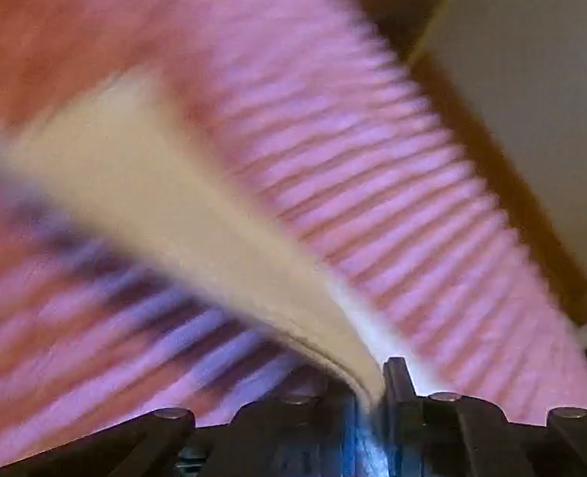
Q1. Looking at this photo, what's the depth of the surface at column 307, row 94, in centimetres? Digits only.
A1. 26.3

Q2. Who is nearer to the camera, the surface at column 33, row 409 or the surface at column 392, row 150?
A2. surface at column 33, row 409

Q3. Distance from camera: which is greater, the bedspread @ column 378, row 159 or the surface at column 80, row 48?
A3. bedspread @ column 378, row 159

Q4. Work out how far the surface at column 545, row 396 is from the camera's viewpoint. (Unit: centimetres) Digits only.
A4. 23.3

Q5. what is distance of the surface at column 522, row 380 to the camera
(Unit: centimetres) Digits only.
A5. 23.1

